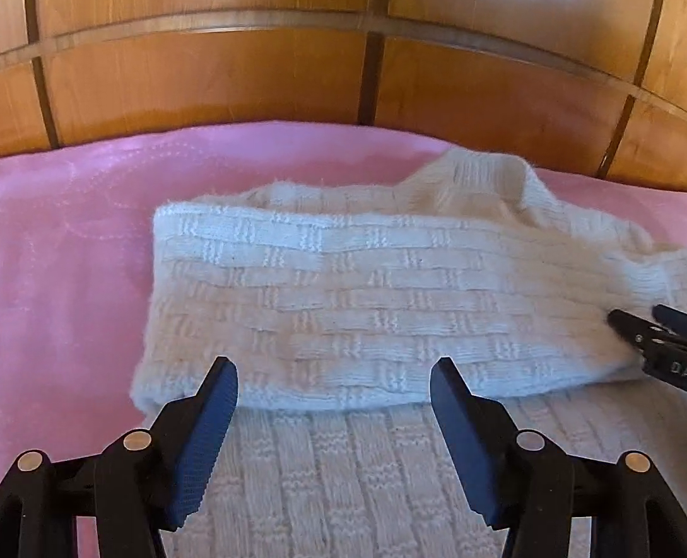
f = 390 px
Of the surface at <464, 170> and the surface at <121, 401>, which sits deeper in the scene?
the surface at <464, 170>
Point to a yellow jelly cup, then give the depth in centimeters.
I'd need a view that shows the yellow jelly cup, and this one doesn't.
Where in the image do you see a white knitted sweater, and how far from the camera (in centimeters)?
<372, 288>, 21.8 cm
